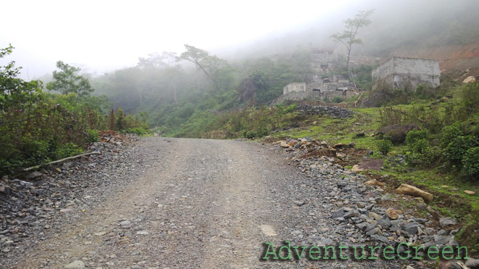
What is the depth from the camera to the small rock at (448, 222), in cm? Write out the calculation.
Edges: (439, 223), (456, 221)
Real size parallel to the image plane ≈ 23.2 cm
Size in pixels = √((456 − 439)² + (223 − 221)²) = 17 px
Focal length ≈ 270 px
Depth = focal length × real size / size in pixels = 270 × 23.2 / 17 = 368.5 cm
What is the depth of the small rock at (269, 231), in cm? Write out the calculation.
Edges: (259, 226), (277, 234)
Real size parallel to the image plane ≈ 28.4 cm
Size in pixels = √((277 − 259)² + (234 − 226)²) = 20 px
Depth = focal length × real size / size in pixels = 270 × 28.4 / 20 = 383.4 cm
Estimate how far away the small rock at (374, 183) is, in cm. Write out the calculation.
Edges: (365, 182), (384, 184)
Real size parallel to the image plane ≈ 39.3 cm
Size in pixels = √((384 − 365)² + (184 − 182)²) = 19 px
Depth = focal length × real size / size in pixels = 270 × 39.3 / 19 = 558.5 cm
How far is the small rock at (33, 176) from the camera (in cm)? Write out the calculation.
Edges: (25, 177), (42, 173)
Real size parallel to the image plane ≈ 32.9 cm
Size in pixels = √((42 − 25)² + (177 − 173)²) = 17 px
Depth = focal length × real size / size in pixels = 270 × 32.9 / 17 = 522.5 cm
